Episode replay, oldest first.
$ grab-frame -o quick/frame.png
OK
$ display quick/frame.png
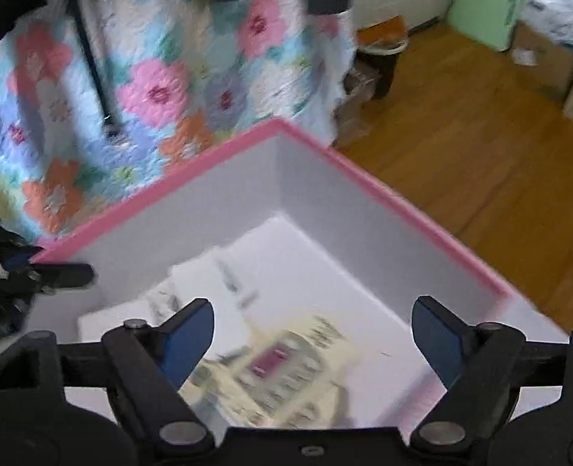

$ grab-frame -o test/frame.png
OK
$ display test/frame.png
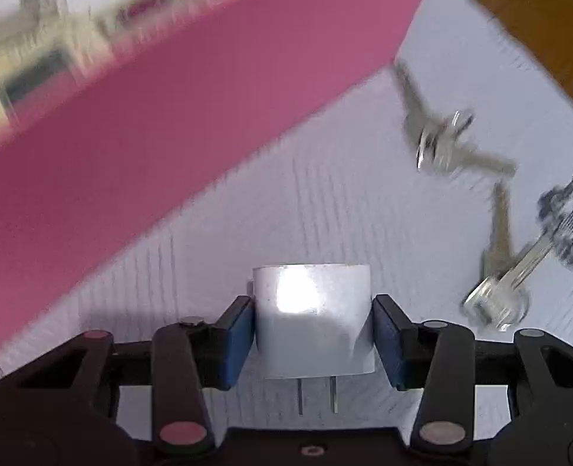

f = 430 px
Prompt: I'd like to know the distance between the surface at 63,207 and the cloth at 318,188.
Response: 4.6 inches

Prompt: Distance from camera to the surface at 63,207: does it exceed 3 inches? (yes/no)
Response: yes

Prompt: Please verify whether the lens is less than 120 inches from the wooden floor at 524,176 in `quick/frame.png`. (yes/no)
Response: yes

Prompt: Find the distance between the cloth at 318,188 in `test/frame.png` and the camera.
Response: 8.1 inches

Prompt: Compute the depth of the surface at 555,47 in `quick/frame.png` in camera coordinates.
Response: 63.5 inches

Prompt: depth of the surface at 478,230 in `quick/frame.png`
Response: 50.9 inches

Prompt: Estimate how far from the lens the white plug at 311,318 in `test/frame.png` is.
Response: 5.1 inches

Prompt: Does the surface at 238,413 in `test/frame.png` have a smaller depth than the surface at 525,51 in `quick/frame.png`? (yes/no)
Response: yes

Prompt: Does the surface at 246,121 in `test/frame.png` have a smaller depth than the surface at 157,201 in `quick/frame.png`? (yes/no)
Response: yes

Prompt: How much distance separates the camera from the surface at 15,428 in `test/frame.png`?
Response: 2.1 inches

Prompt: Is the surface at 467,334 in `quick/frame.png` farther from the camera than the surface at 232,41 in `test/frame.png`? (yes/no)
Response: no

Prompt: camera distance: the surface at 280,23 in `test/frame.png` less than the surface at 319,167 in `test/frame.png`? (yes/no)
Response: yes

